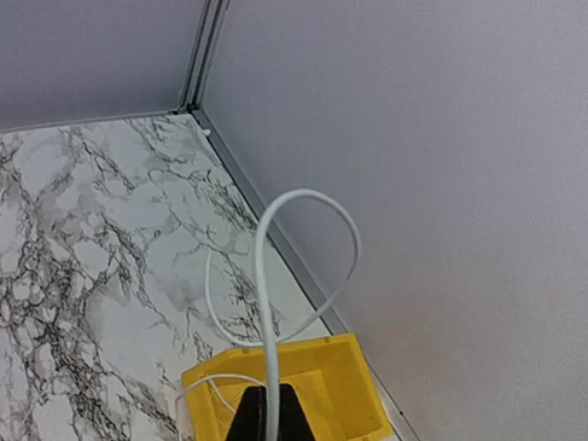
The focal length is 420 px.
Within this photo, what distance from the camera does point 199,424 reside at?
0.353m

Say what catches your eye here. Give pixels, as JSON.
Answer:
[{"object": "whitish cable", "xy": [273, 315]}]

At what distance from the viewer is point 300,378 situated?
0.459 m

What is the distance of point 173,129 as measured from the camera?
679 millimetres

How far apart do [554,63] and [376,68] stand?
19.7 cm

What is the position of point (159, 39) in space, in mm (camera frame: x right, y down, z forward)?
(-230, -312, 647)

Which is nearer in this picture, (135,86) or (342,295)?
(342,295)

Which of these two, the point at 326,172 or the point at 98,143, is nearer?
the point at 326,172

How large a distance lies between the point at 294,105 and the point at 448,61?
241mm

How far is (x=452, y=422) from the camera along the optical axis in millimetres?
418

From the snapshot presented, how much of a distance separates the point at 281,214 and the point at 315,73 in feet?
0.702

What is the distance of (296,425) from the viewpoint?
0.249 feet

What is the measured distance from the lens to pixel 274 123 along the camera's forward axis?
23.01 inches

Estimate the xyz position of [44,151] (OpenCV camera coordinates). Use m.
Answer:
(-0.374, -0.099, 0.539)

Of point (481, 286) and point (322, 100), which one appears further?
point (322, 100)

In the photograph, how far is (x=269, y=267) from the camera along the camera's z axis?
0.558 meters

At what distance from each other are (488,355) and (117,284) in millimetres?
412

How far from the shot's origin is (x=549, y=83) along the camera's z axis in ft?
0.918
